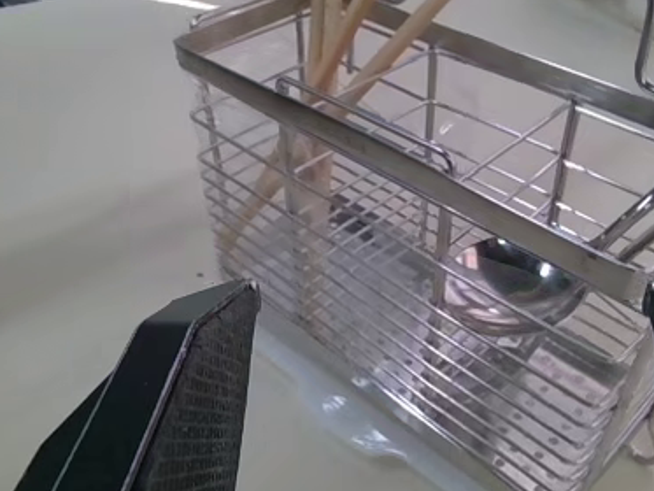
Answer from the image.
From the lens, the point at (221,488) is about 8.1 cm away.
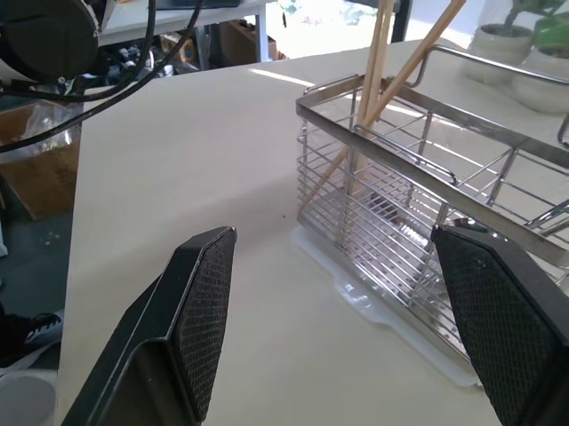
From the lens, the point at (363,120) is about 29.1 cm away.
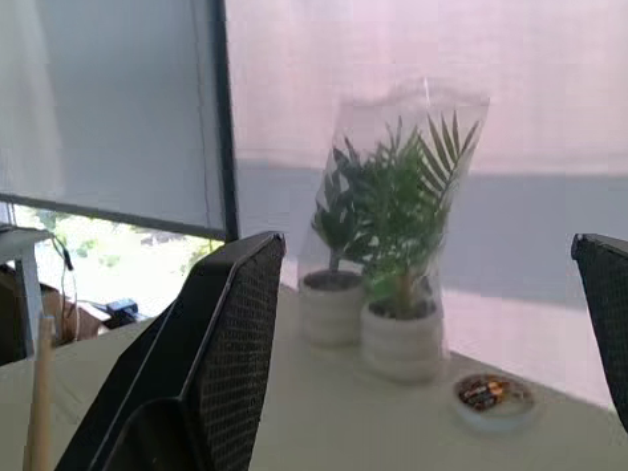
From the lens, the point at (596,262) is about 9.3 cm away.
